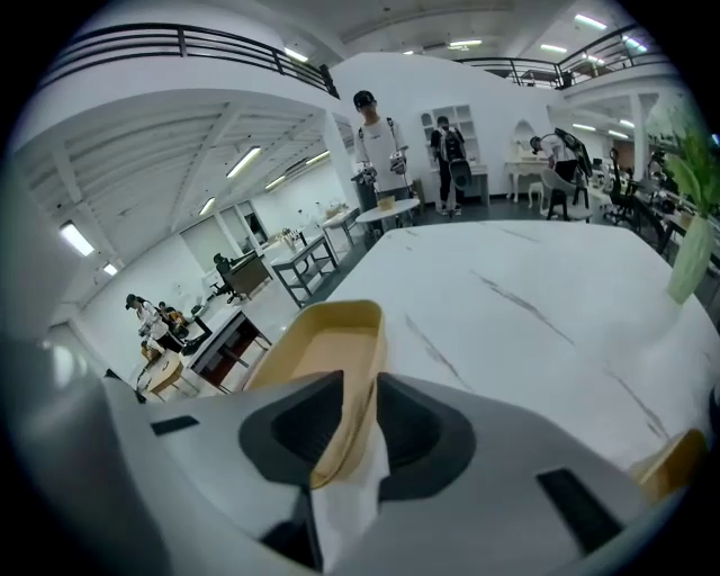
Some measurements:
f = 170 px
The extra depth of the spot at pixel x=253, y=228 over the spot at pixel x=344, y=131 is 1.72 m.
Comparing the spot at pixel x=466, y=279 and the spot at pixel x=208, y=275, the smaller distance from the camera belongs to the spot at pixel x=466, y=279.
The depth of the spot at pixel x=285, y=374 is 0.16 m.
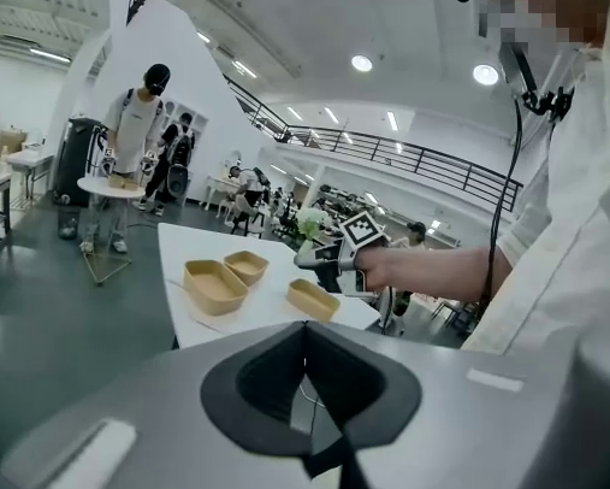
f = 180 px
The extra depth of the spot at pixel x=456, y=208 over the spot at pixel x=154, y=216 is 1.02 m.
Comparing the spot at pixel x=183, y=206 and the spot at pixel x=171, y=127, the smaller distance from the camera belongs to the spot at pixel x=171, y=127.
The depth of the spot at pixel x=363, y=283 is 0.32 m.
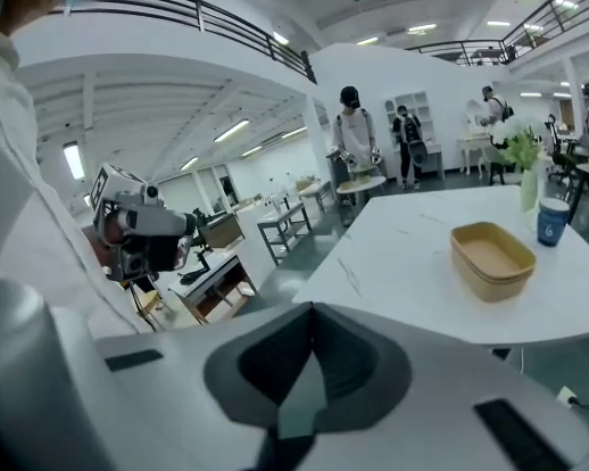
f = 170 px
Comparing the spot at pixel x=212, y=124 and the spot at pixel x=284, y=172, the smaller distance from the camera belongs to the spot at pixel x=212, y=124.
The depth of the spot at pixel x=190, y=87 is 1.74 m.
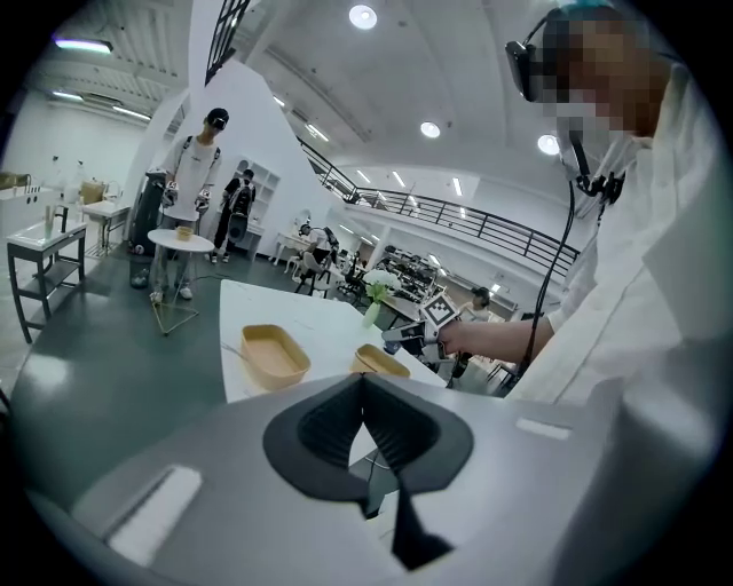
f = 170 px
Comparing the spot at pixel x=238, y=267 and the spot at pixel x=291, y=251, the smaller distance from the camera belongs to the spot at pixel x=238, y=267.
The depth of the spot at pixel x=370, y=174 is 5.64 m.
